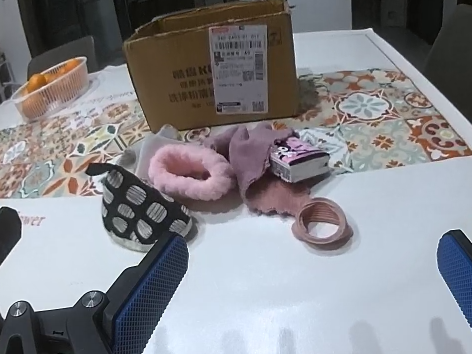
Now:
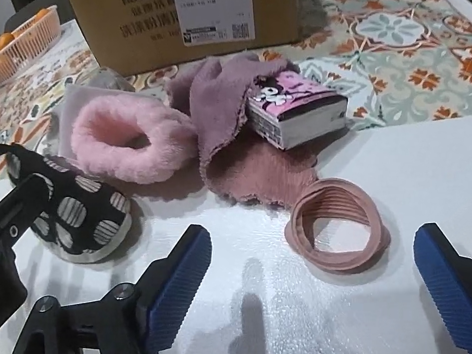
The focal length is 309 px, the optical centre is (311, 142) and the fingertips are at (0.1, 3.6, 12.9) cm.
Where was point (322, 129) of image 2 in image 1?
[314, 172]
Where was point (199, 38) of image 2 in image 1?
[228, 109]
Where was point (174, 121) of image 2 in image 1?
[226, 163]
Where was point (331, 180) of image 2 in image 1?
[319, 198]
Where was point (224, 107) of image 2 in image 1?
[255, 157]
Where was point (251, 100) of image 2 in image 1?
[272, 154]
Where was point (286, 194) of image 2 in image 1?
[292, 208]
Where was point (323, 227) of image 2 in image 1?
[314, 226]
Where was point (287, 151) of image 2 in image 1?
[293, 185]
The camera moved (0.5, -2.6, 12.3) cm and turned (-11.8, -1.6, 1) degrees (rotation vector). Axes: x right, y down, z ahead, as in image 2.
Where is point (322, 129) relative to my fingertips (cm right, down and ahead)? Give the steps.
In image 1: (314, 172)
Lens distortion: small
Without the rotation = (314, 172) rotated by (11.8, 1.6, -1) degrees = (323, 108)
Disparity in y = 108 - 129 = -21 px
Pixels from centre = 108 - 142 = -34 px
Depth = (focal length * move down - pixels from centre * move ahead) / disparity = (309 * (-2.6) - (-34) * 12.3) / (-21) = (-803.4 - (-418.2)) / (-21) = -385.2 / (-21) = 18.3 cm
Right of the camera = (x - centre x) * depth / focal length = (322 - 311) * 18.3 / 309 = 0.7 cm
Down from the camera = (y - centre y) * depth / focal length = (129 - 142) * 18.3 / 309 = -0.8 cm
From the fingertips = (right, down, depth) - fingertips = (0.7, -0.8, 18.3) - (0.1, 3.6, 12.9) = (0.6, -4.4, 5.4) cm
Between the fingers? no
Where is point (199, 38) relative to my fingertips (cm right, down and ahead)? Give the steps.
In image 1: (228, 109)
Lens distortion: too large to triangulate
Depth by eye ≈ 27.6 cm
Right of the camera ≈ -11.0 cm
Down from the camera ≈ -10.2 cm
From the fingertips = (right, down, depth) - fingertips = (-11.0, -10.2, 27.6) - (0.1, 3.6, 12.9) = (-11.1, -13.8, 14.7) cm
Between the fingers? no
